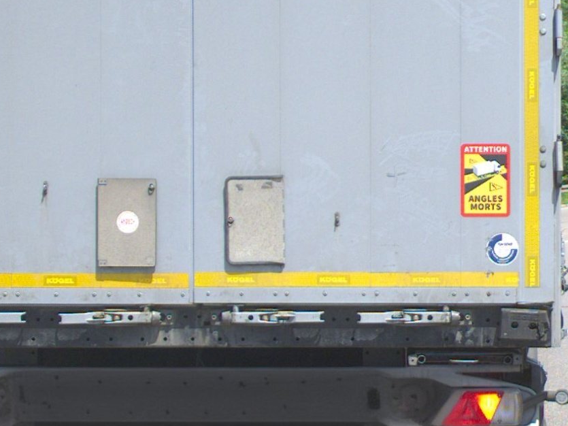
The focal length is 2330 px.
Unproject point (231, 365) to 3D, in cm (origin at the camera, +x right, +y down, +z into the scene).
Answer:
(-26, 75, 1154)

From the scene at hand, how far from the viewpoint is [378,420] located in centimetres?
827

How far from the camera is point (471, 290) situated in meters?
7.93

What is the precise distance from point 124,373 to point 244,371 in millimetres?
3074

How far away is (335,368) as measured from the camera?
44.6 ft

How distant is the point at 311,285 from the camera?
7984 mm

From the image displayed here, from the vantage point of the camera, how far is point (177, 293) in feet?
26.3

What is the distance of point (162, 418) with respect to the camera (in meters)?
8.22

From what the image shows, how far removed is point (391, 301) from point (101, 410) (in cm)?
112

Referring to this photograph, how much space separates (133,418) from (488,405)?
4.11 ft

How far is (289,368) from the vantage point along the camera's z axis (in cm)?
1361

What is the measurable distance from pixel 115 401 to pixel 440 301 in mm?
1228

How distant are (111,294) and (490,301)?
1.30 meters

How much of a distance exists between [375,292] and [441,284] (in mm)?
233

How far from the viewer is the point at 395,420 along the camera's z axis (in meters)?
8.32

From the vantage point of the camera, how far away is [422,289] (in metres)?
7.95

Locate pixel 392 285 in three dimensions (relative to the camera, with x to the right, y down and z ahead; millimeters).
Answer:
(372, 245, 7959)

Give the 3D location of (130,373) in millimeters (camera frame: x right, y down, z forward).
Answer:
(-662, 692, 10137)
